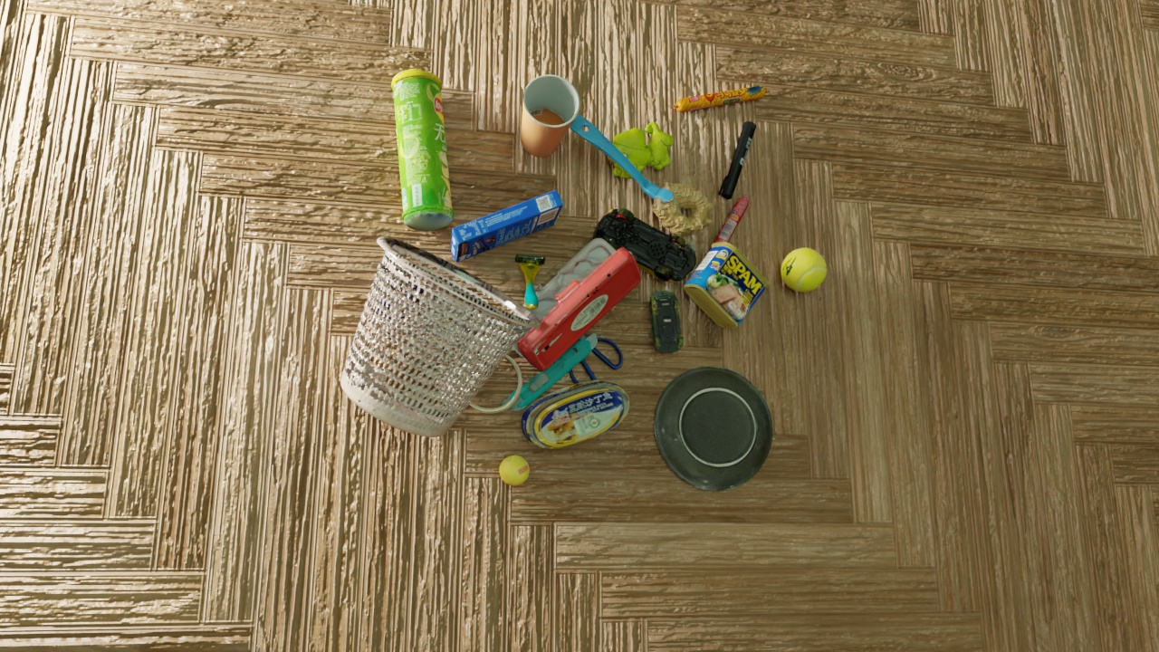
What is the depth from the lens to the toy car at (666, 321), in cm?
119.4
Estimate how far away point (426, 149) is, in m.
1.132
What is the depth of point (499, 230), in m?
1.146
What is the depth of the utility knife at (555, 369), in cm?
115.3
